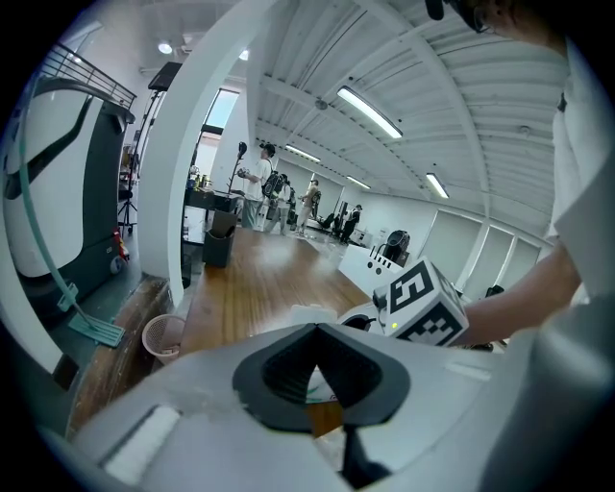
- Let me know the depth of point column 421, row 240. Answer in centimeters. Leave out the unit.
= 377.7
